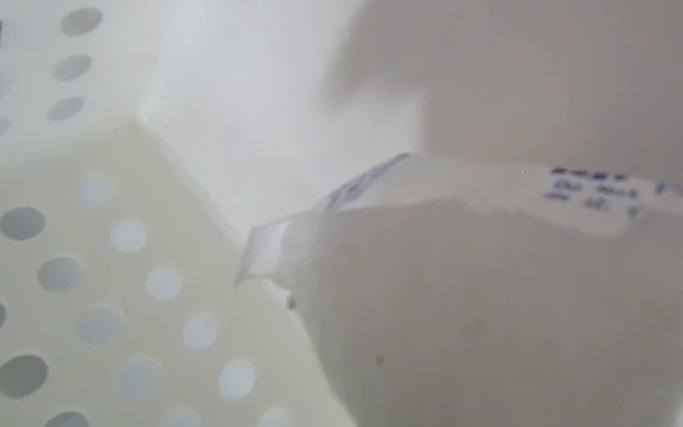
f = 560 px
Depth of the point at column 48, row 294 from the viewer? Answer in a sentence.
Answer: From the viewpoint of this photo, the point at column 48, row 294 is 146 mm away.
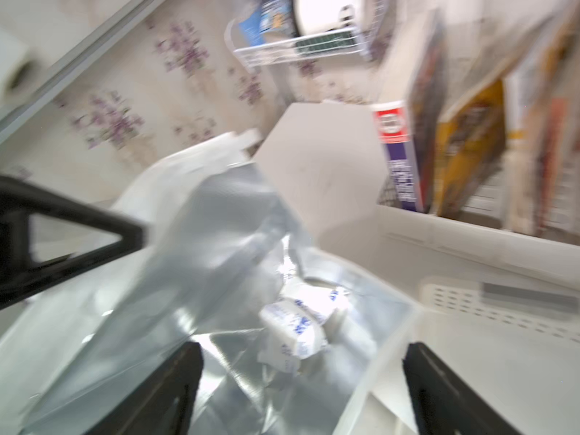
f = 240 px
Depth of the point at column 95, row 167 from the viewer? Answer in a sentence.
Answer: From the viewpoint of this photo, the point at column 95, row 167 is 524 mm away.
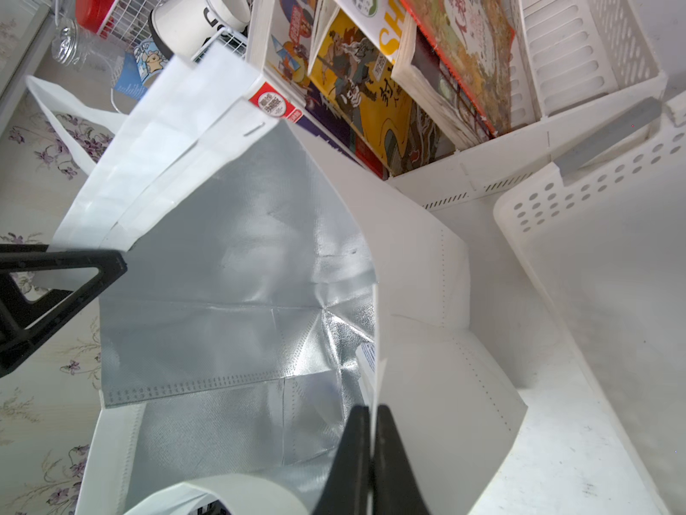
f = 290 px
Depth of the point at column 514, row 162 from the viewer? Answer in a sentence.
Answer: From the viewpoint of this photo, the point at column 514, row 162 is 299 mm away.
